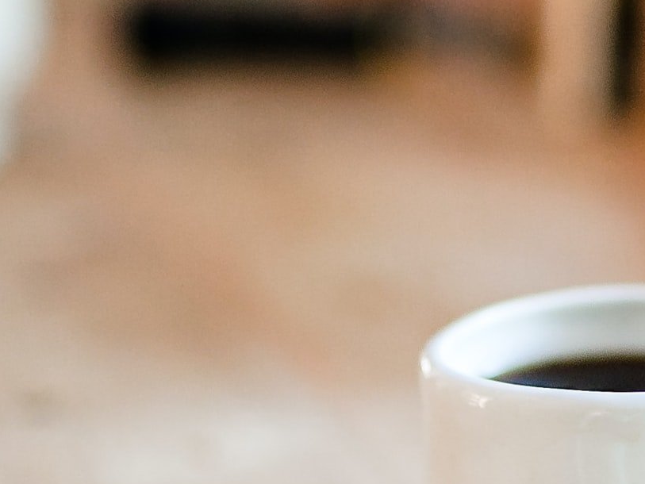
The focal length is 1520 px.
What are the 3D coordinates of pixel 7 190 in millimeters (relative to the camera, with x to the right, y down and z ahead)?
(-242, -39, 1224)

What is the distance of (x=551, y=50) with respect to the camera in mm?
1491

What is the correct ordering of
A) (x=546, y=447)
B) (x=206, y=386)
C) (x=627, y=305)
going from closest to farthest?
(x=546, y=447)
(x=627, y=305)
(x=206, y=386)

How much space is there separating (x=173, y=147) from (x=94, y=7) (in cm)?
103

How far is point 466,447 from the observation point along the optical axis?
1.28 ft

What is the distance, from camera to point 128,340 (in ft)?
2.77

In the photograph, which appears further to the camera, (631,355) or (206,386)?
(206,386)

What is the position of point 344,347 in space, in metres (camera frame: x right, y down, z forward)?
(0.01, 0.06, 0.81)

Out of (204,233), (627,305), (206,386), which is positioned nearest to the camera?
(627,305)

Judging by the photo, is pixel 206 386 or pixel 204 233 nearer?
pixel 206 386

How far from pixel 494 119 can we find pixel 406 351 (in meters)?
0.69

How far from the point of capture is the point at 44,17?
2188 millimetres

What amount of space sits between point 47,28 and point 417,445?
1552 mm

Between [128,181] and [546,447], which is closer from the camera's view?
[546,447]

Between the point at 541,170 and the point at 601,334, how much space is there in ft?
2.59

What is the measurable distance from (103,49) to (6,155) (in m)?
0.62

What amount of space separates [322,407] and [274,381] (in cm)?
5

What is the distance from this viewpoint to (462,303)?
0.88 metres

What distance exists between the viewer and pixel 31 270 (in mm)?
995

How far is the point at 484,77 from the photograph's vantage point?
1681mm

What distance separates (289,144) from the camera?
1.37 metres

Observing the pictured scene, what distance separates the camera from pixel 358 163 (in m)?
1.28

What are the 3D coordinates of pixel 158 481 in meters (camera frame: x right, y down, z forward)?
(-0.07, 0.10, 0.65)
